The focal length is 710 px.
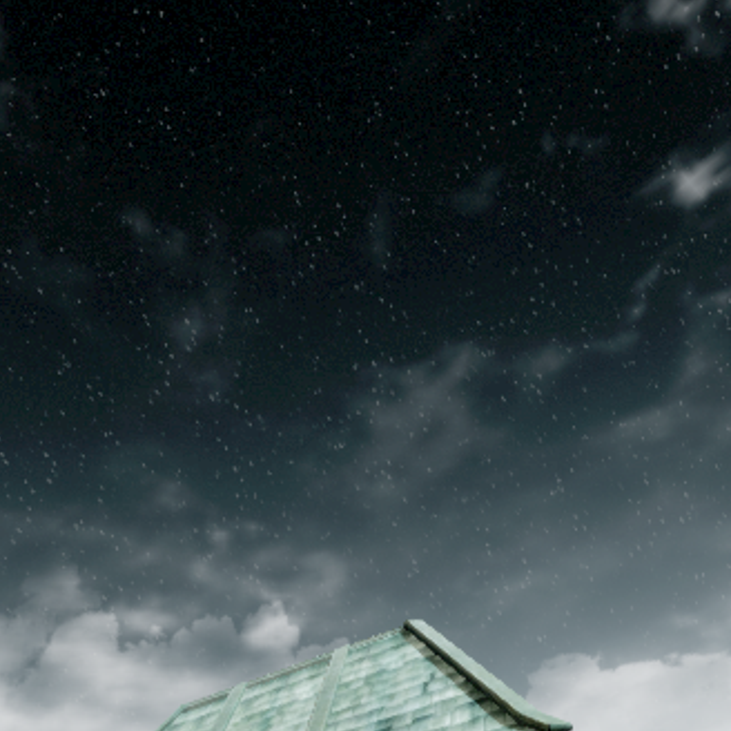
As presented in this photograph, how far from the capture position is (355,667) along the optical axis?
2245 cm

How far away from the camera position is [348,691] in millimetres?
21202

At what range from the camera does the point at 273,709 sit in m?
22.3

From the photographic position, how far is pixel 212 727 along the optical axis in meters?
22.8

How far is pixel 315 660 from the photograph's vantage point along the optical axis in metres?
24.1

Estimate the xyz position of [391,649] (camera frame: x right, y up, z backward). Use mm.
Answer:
(801, -9534, -22474)

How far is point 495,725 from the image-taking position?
16660 millimetres

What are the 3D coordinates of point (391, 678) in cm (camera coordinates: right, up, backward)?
(75, -979, -2082)

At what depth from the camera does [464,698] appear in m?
18.3

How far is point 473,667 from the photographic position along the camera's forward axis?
19.2 m

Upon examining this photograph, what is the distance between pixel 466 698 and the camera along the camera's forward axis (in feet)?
59.7
